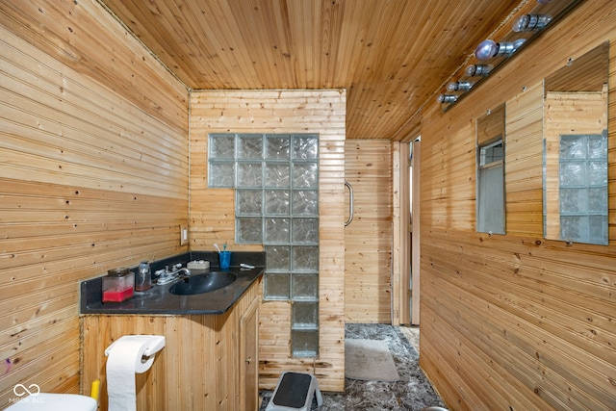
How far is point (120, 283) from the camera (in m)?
1.236
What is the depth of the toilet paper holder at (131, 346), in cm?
108.6
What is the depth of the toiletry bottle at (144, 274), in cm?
143.1
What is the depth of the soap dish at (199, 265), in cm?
192.3
